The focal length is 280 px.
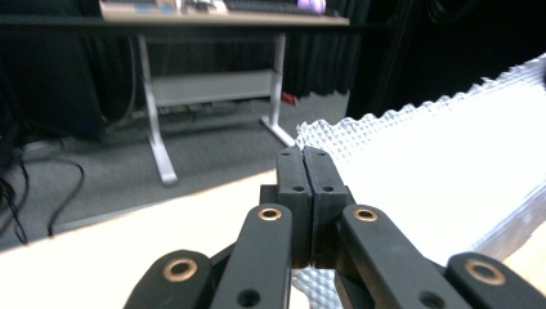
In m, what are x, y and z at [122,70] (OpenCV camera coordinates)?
(-0.861, -0.485, 1.592)

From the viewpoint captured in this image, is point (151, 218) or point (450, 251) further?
point (151, 218)

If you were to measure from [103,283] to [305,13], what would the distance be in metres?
1.28

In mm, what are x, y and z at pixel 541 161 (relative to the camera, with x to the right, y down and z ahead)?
(123, 3, 127)

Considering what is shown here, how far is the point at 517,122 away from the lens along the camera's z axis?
147 mm

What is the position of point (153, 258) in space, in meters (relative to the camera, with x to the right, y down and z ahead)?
(-0.131, 0.113, 0.304)

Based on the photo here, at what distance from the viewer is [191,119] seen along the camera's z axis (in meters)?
1.87

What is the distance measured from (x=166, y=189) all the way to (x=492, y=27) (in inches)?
58.58

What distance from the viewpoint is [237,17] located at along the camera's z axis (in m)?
1.01

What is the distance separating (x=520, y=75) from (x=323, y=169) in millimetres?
188

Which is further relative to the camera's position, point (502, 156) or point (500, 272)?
point (502, 156)

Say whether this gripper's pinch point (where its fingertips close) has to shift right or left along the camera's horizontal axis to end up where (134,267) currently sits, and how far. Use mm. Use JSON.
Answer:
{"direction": "left", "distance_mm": 156}

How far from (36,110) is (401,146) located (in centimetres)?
174.5

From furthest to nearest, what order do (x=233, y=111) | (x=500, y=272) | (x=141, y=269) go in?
(x=233, y=111), (x=141, y=269), (x=500, y=272)

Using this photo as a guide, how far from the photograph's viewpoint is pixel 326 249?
78 millimetres

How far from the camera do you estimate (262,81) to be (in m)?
1.72

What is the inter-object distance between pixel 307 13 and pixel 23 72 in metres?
1.30

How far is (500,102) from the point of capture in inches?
6.27

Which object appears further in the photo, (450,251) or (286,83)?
(286,83)

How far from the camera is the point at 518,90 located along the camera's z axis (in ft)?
0.58

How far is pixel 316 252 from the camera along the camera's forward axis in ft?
0.26

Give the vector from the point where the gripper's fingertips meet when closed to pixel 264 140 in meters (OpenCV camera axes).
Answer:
(-0.063, -0.094, 1.630)

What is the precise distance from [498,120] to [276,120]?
1.69 m

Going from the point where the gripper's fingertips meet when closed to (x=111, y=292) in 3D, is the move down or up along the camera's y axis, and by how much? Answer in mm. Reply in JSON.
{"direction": "down", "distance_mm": 127}

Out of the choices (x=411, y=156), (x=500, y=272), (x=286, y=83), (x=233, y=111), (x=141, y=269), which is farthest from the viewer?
(x=286, y=83)

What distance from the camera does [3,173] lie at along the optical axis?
1.26m

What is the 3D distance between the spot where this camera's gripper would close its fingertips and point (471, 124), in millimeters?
96
